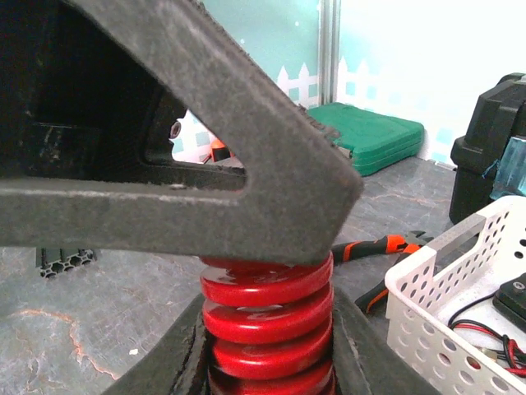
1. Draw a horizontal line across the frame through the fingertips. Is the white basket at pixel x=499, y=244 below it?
no
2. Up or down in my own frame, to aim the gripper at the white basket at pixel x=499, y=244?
down
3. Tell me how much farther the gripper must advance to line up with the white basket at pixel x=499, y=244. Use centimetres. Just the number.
20.7
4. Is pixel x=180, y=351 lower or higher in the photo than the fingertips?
lower
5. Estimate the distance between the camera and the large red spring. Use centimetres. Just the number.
6.9
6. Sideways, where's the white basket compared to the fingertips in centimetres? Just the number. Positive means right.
+24.5
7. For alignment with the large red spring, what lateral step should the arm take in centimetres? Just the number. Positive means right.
+0.1
